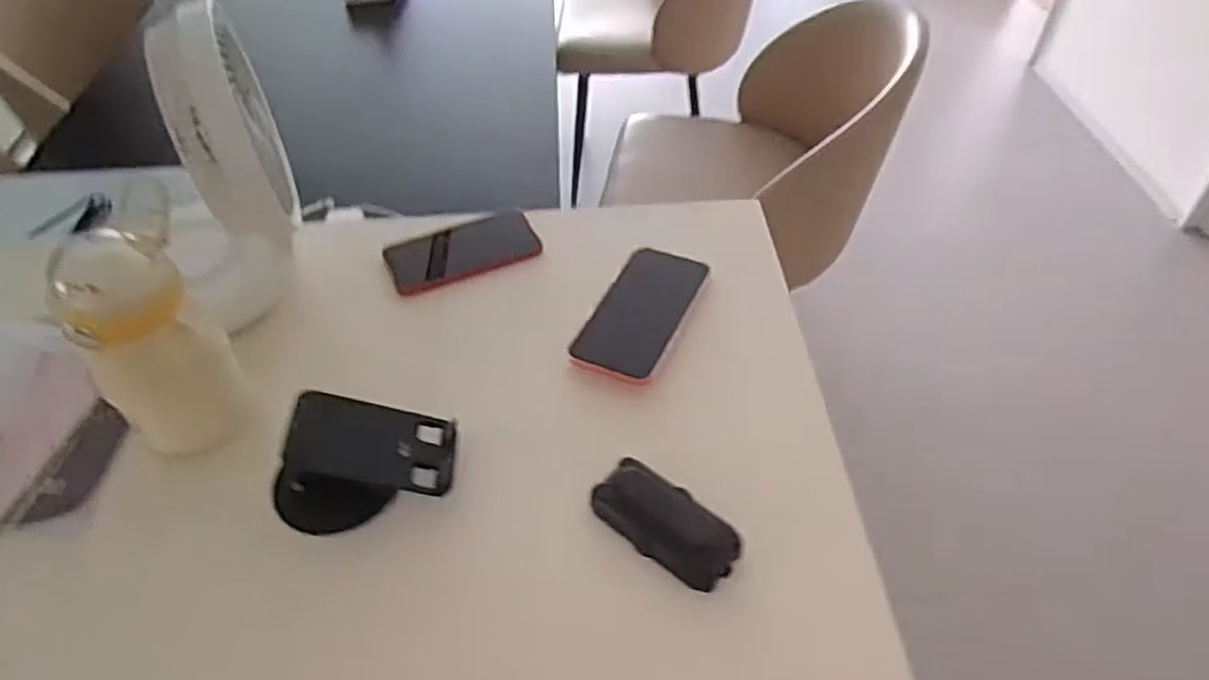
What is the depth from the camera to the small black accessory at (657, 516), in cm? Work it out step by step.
Edge pixels: (606, 477), (729, 574)
Real span across the view ≈ 11.0 cm
Span in pixels = √((729 − 606)² + (574 − 477)²) = 157 px
Focal length ≈ 770 px
Distance = focal length × real span ÷ span in pixels = 770 × 11.0 ÷ 157 = 53.9 cm
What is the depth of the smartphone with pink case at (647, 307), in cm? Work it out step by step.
Edge pixels: (673, 254), (603, 373)
Real span across the view ≈ 12.4 cm
Span in pixels = √((673 − 603)² + (373 − 254)²) = 138 px
Distance = focal length × real span ÷ span in pixels = 770 × 12.4 ÷ 138 = 69.2 cm
